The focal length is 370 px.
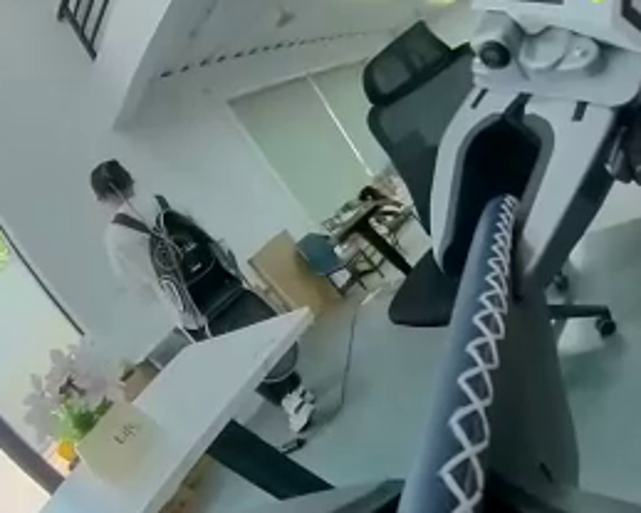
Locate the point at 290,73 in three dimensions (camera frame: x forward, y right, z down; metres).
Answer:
(4.958, -0.477, -2.431)

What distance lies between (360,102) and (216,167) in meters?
2.803

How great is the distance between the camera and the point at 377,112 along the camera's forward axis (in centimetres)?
141.8

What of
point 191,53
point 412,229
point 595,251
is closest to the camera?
point 595,251

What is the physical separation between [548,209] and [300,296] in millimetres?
3541

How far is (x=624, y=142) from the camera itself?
0.136m

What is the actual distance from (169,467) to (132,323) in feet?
9.870

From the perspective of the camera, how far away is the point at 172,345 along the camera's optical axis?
2.736m

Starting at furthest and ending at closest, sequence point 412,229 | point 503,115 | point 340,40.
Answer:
point 340,40, point 412,229, point 503,115

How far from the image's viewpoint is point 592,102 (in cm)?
13.1

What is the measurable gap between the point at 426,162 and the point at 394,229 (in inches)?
128.81

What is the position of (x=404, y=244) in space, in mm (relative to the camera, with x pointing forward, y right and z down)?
(4291, 962, -156)

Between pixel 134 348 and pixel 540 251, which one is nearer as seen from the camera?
pixel 540 251

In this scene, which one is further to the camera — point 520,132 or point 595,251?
point 595,251

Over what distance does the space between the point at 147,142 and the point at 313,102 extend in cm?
241.2

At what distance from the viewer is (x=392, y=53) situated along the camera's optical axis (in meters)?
1.260

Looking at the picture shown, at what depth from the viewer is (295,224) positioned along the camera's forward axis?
433.3 cm

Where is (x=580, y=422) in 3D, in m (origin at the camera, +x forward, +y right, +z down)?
(0.797, 0.704, 0.465)

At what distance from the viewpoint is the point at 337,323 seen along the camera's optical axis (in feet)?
10.183

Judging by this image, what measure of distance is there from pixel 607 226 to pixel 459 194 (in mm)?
1864

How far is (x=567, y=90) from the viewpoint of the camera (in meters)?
0.142

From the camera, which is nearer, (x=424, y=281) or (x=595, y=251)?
(x=424, y=281)

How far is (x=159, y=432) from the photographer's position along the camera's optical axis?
0.584 metres
